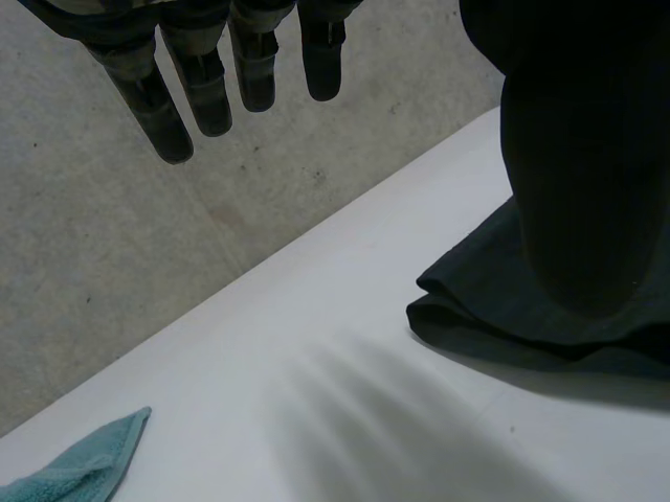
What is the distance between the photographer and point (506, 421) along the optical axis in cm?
20.5

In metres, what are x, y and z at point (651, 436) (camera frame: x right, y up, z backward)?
(0.129, -0.075, -0.167)

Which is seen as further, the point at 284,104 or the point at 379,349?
the point at 284,104

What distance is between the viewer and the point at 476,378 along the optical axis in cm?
24.0

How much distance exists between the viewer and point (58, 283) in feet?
1.94

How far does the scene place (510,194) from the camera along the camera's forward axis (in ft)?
1.43

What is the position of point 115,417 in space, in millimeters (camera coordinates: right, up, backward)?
(-237, -176, -438)

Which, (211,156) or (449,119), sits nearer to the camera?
(211,156)

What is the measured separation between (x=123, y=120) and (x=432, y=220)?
0.47 meters

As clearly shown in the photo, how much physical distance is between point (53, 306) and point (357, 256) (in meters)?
0.45

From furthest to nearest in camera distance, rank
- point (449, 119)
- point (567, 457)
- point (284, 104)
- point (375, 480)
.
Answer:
point (449, 119) → point (284, 104) → point (375, 480) → point (567, 457)

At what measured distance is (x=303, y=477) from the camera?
0.24 metres

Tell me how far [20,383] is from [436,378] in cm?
62.3

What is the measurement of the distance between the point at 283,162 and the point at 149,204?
0.752 ft

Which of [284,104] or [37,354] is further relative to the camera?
[284,104]

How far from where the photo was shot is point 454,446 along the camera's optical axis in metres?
0.21

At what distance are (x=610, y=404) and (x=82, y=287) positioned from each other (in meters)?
0.66

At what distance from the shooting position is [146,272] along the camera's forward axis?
0.64m

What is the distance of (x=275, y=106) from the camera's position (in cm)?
69.9

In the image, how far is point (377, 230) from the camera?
54.5 centimetres

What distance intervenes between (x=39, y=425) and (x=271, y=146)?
53.0cm

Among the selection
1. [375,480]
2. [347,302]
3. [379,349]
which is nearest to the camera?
[375,480]

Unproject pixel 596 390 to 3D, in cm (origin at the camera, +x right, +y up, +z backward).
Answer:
(12.5, -6.6, -19.6)
